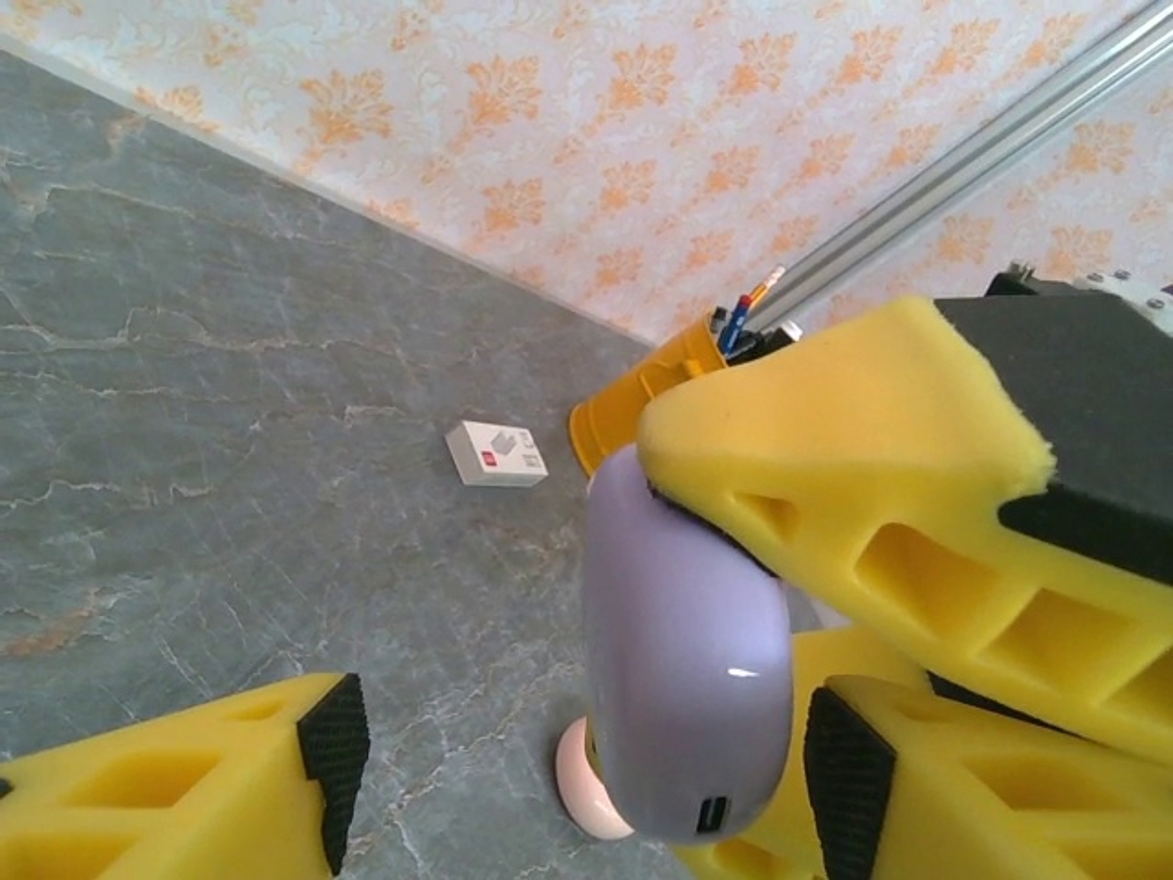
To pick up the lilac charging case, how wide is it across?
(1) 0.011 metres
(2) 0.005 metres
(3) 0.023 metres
3

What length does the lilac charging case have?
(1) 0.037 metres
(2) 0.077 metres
1

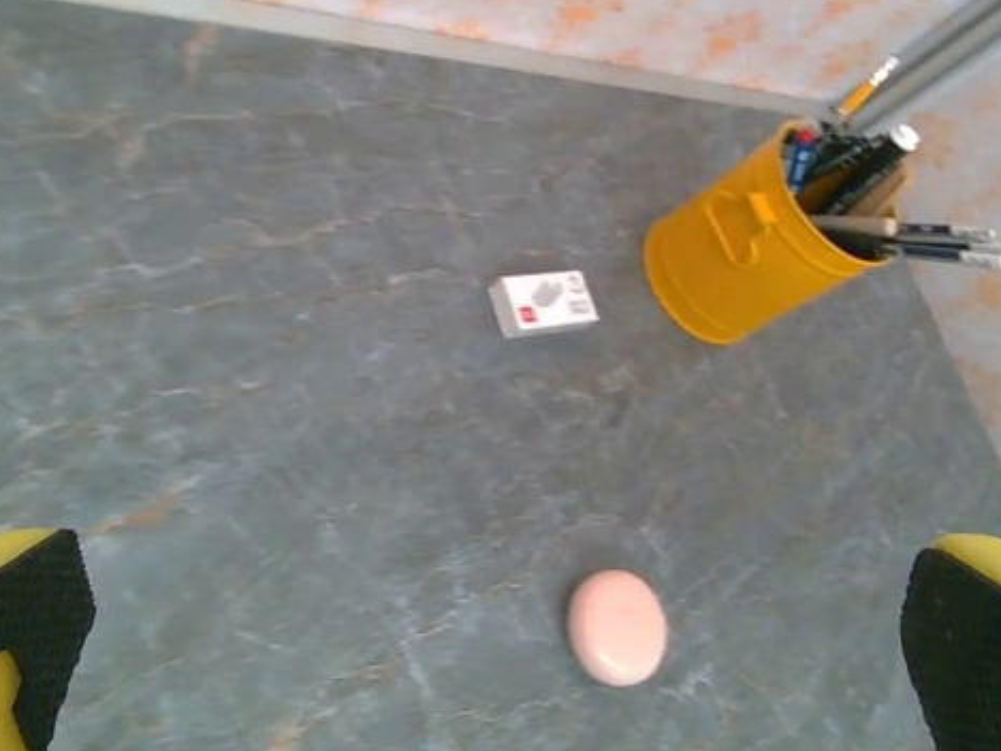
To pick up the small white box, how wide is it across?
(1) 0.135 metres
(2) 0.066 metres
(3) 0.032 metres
3

